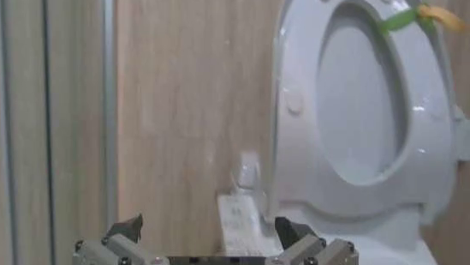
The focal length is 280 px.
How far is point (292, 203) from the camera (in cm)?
60.8
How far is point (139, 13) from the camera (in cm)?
87.8
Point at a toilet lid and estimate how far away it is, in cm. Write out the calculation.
Pixel: (362, 141)
Opposite edges: (273, 80), (451, 89)
Apparent size = √((451 - 273)² + (89 - 80)²) = 178 px
Real size ≈ 38.1 cm
Depth = focal length · real size / apparent size = 280 · 38.1 / 178 = 59.9 cm
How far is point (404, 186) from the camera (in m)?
0.596
